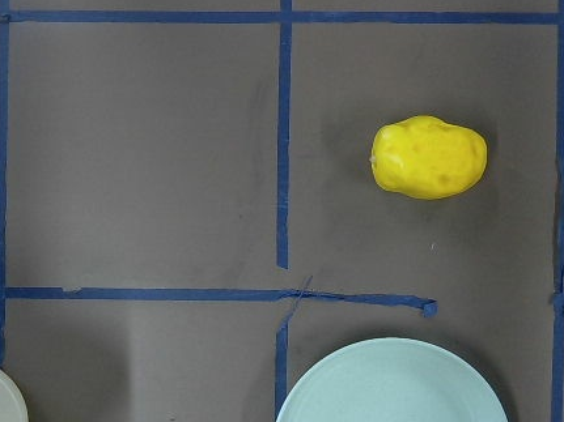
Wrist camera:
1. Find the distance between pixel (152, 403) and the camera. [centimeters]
51.7 cm.
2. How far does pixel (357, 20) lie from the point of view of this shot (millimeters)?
526 mm.
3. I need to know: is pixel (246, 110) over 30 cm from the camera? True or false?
True.
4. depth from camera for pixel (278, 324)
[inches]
20.5 in.
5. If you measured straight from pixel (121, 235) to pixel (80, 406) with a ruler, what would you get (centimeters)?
15.4 cm.
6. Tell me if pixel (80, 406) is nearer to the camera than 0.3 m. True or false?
False.
